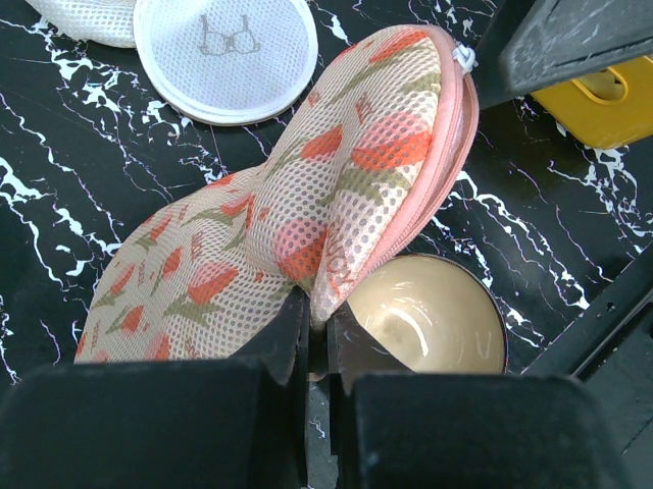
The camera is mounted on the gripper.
- Looking at this photo, what's the depth of the bag at <306, 194>? I need it in cm.
- 13.9 centimetres.
- Looking at this photo, what's the depth of point <580, 447>? I need it in cm.
- 3.1 centimetres.
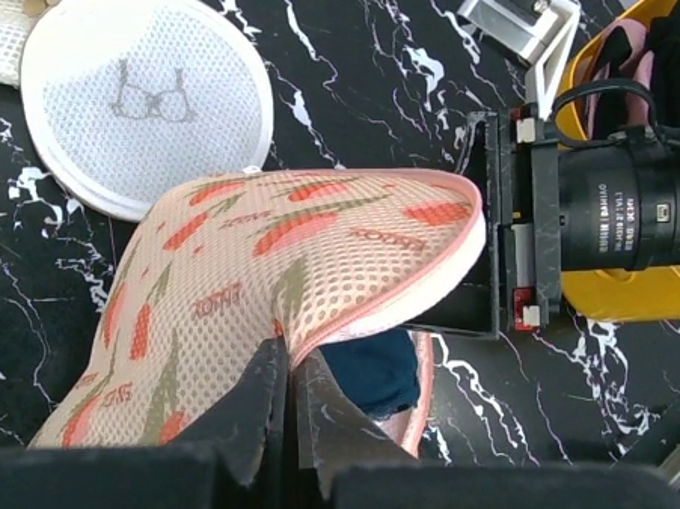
- Looking at this photo, what's the depth of point <389, 149>? I need it in cm.
- 45.8 centimetres.
- Looking at this photo, what's the depth of point <257, 332>? I need it in cm.
- 14.9 centimetres.
